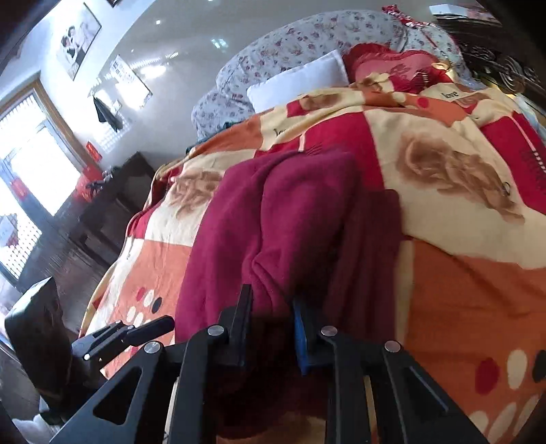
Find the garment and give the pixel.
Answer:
(273, 219)

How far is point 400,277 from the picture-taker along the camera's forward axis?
140mm

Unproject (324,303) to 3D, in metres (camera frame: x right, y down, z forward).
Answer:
(0.033, 0.041, 0.118)

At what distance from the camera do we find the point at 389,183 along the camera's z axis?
0.22 metres

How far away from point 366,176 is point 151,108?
1.66 meters

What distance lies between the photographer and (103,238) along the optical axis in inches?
49.91

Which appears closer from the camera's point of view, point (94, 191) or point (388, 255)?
point (388, 255)

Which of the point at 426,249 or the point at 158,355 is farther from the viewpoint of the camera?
the point at 426,249

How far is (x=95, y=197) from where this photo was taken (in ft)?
4.04

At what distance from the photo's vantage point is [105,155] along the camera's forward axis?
1646mm

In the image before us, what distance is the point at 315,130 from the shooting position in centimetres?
34.0

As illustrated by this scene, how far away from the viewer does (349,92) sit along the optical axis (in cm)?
35.1

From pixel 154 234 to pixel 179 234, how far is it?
0.378 feet

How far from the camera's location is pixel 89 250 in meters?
1.64

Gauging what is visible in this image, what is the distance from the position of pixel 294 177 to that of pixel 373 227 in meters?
0.07

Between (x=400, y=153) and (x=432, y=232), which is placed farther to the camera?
(x=400, y=153)

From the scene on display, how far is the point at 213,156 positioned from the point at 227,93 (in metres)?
0.54

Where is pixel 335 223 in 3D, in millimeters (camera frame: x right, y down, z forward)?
(46, -9, 139)
